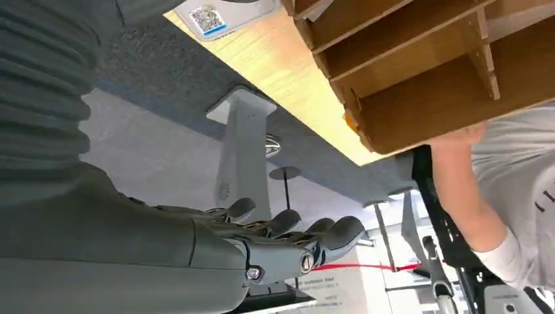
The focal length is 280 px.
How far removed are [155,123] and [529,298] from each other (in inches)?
86.89

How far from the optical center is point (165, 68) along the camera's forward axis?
1.343 metres

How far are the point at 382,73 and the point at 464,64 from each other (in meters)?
0.064

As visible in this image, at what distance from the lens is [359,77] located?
0.257 m

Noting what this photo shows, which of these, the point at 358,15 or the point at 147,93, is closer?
the point at 358,15

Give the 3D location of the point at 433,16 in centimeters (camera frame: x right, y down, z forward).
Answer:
(10.0, -9.2, 18.1)

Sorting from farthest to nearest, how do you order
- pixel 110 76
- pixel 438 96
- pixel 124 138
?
1. pixel 124 138
2. pixel 110 76
3. pixel 438 96

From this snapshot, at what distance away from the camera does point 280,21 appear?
0.280 metres

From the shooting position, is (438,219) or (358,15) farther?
(438,219)

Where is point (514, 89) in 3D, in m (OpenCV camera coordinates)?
(0.176, -0.052, 0.208)

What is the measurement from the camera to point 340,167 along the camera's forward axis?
266.0 cm

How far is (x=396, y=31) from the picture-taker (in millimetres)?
194

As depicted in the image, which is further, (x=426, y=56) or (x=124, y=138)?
(x=124, y=138)

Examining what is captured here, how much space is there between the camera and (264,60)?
0.324 metres

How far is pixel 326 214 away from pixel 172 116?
3121 millimetres

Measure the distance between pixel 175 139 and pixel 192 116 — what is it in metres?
0.316

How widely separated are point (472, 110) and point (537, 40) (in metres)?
0.068

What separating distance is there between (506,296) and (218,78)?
182.5 centimetres

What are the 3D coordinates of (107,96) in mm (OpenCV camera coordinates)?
(-895, -329, 1475)

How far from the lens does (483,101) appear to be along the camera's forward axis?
217 millimetres

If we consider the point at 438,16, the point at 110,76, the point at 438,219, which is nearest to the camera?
the point at 438,16

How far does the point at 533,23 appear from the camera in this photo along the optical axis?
21.6 cm

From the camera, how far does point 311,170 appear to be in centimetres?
265.6
